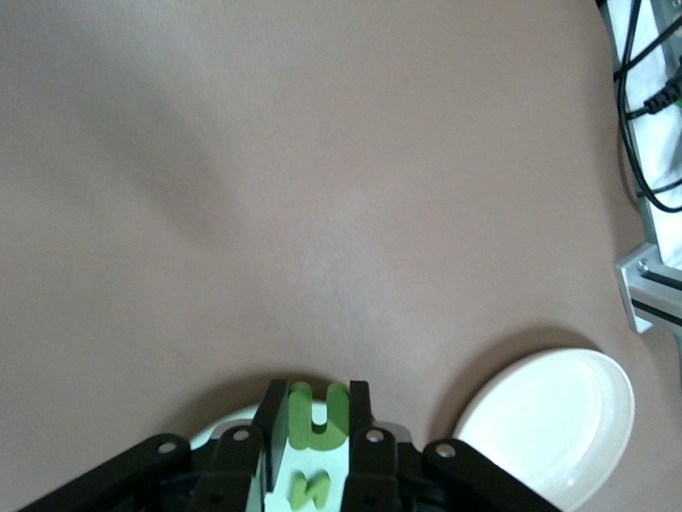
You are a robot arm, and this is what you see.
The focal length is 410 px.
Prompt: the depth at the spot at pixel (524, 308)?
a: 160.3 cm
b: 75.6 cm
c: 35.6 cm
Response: c: 35.6 cm

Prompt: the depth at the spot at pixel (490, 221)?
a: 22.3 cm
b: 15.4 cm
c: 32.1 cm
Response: c: 32.1 cm

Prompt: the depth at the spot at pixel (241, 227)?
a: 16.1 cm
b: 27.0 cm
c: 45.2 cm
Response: b: 27.0 cm

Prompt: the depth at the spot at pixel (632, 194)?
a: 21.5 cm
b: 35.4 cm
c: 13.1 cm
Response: b: 35.4 cm

